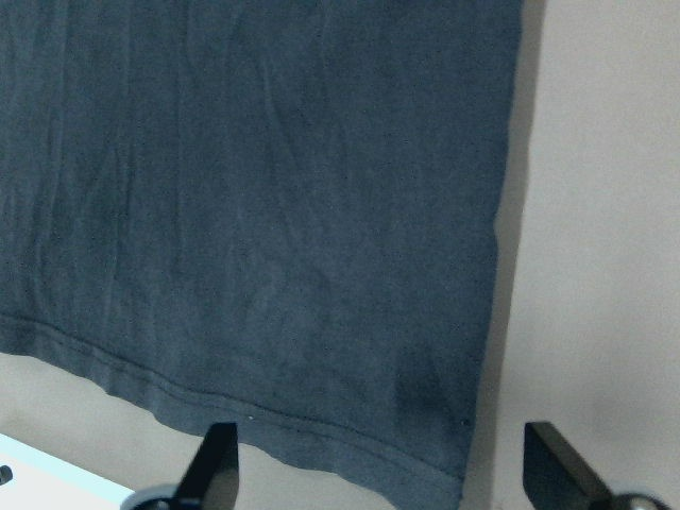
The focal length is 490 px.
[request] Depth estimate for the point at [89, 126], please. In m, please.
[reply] 0.224 m.
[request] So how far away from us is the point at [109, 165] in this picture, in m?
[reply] 0.223 m.
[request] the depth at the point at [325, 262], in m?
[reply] 0.191 m.
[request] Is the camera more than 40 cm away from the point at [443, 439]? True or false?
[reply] False.
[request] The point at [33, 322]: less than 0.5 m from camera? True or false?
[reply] True.
